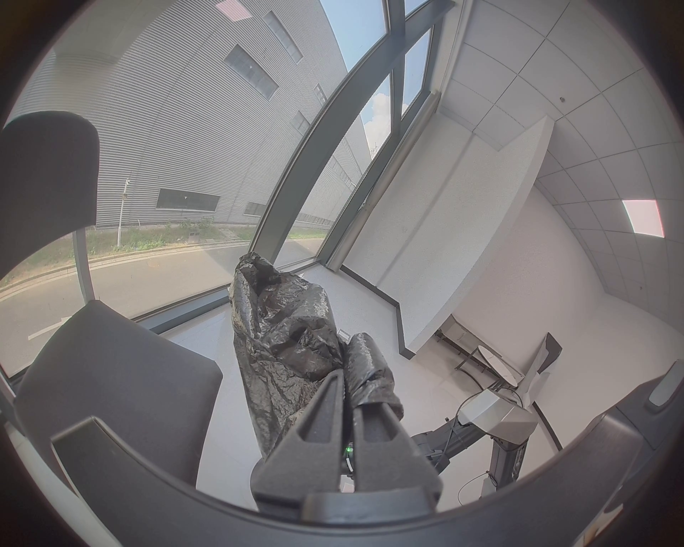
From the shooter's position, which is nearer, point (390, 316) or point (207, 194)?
point (207, 194)

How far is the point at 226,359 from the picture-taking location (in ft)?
2.363

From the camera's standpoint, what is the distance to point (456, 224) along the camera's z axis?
2051 millimetres

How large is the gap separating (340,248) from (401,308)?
3.766 feet

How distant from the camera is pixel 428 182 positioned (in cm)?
211.0

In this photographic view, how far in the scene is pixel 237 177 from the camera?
0.690 meters

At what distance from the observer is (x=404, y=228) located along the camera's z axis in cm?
234.4

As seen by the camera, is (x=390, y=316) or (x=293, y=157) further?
(x=390, y=316)

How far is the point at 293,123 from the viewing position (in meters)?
0.739

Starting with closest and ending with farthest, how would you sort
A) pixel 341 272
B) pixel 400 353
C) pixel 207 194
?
pixel 207 194
pixel 400 353
pixel 341 272

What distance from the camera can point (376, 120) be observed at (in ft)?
4.732

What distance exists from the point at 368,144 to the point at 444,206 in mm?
1233

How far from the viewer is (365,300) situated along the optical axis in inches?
91.84

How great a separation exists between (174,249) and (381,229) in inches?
89.61

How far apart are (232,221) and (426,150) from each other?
8.099ft

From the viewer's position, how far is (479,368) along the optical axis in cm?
248.9

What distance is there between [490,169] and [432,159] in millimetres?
784

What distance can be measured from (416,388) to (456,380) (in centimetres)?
94.5

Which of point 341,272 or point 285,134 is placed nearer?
point 285,134

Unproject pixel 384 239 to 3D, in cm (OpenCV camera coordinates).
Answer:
(57.7, -47.0, 246.0)

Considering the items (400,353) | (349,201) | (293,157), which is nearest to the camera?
(293,157)

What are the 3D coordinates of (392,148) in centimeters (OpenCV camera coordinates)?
(62.8, -157.3, 199.3)

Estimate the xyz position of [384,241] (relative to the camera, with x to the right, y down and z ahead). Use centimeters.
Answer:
(57.7, -44.1, 246.4)
